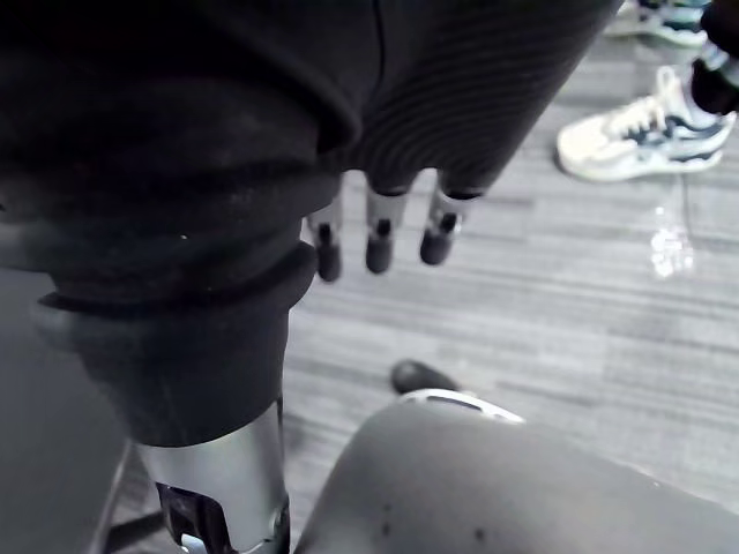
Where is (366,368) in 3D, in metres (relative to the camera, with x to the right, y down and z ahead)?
(0.010, 0.126, 0.561)

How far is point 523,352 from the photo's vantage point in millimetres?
513

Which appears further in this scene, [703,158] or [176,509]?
[703,158]

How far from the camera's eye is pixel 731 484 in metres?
0.42

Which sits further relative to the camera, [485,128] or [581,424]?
[581,424]

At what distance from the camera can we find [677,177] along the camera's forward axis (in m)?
0.51

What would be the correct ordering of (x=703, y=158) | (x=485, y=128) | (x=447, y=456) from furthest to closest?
1. (x=703, y=158)
2. (x=447, y=456)
3. (x=485, y=128)

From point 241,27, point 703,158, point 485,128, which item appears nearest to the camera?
point 241,27

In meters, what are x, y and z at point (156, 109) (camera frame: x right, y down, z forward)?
(-0.024, -0.021, 0.041)

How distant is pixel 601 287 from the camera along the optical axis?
0.51m

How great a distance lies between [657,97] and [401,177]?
0.57 metres

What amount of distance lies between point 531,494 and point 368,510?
0.06 m

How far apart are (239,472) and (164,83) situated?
7.4 cm

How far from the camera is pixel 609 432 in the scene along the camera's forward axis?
471 millimetres

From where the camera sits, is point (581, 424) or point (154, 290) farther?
point (581, 424)

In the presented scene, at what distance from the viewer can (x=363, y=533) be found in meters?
0.12

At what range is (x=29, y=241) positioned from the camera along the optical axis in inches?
1.77

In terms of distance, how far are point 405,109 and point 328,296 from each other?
1.775ft

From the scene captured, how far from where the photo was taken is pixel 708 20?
12.85 inches

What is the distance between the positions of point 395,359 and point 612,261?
350mm

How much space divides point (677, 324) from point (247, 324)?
612mm

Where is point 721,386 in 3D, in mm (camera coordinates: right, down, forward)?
(465, 123, 442)

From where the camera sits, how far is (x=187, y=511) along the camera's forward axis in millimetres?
74
